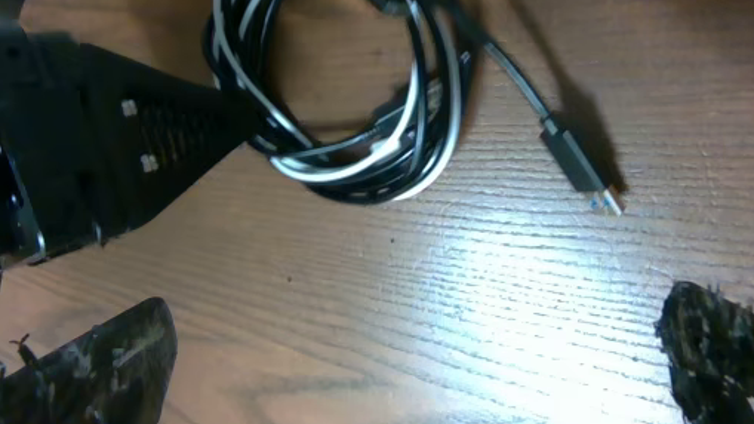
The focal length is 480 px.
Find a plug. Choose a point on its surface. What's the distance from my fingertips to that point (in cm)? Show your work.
Where the fingertips would meet: pixel (406, 342), depth ≈ 9.5 cm
Plug: pixel (557, 138), depth ≈ 17.6 cm
Forward = object depth - fingertip depth = 17.6 - 9.5 = 8.1 cm
Right of the fingertips ≈ 5.5 cm
Down from the fingertips ≈ -4.5 cm
Straight-line distance = √(forward² + right² + down²) = √(8.1² + 5.5² + (-4.5)²) = 10.8 cm
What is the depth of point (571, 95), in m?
0.182
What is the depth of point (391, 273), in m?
0.231
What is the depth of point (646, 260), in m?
0.182
